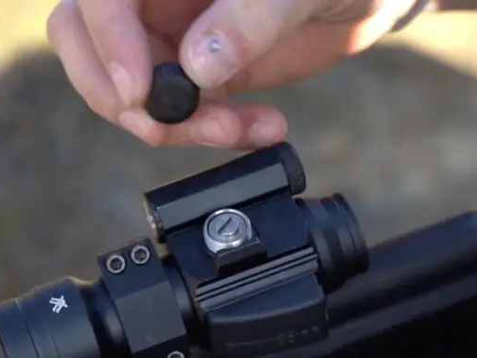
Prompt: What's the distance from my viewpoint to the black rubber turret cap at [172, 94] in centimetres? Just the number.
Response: 47.7

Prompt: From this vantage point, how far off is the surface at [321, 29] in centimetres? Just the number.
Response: 54.3

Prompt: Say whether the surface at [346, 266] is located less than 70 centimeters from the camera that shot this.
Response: Yes.

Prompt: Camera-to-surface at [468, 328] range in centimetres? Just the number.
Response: 52.0

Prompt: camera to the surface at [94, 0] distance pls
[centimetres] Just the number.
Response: 49.9

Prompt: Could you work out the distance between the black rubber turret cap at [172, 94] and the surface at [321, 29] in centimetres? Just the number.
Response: 9.4

